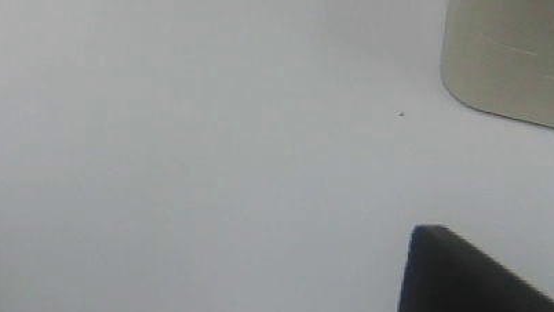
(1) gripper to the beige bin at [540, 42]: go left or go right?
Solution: It's right for the beige bin at [540, 42].
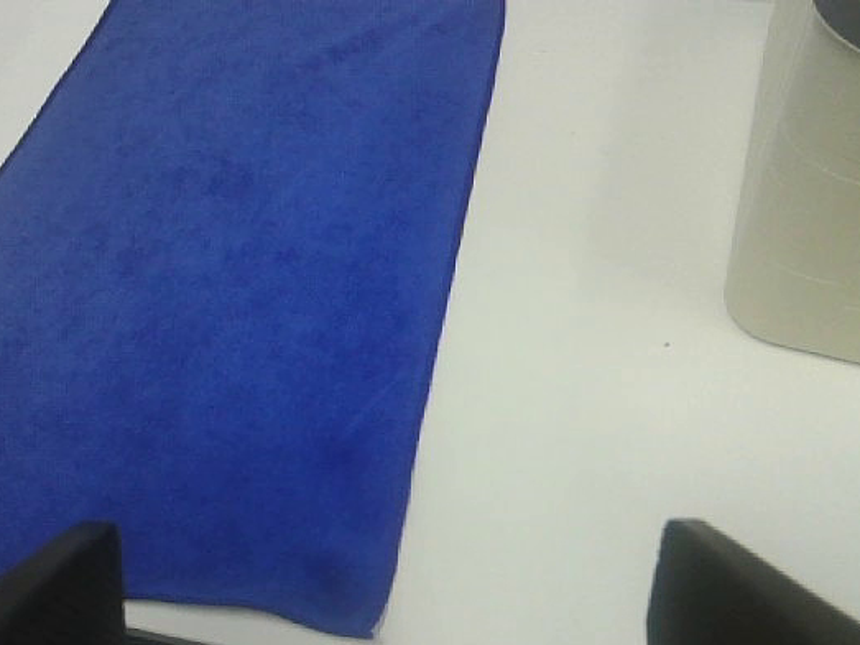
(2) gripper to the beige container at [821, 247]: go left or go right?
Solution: It's right for the beige container at [821, 247].
